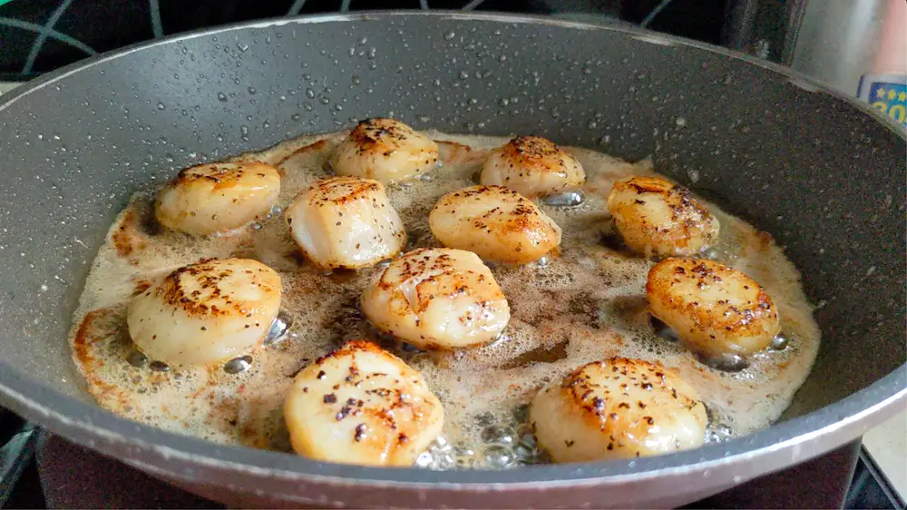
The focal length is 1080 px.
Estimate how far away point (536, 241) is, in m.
0.309
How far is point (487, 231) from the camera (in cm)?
30.9
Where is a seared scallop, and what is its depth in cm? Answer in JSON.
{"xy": [618, 412], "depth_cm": 24.6}
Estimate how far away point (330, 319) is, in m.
0.297
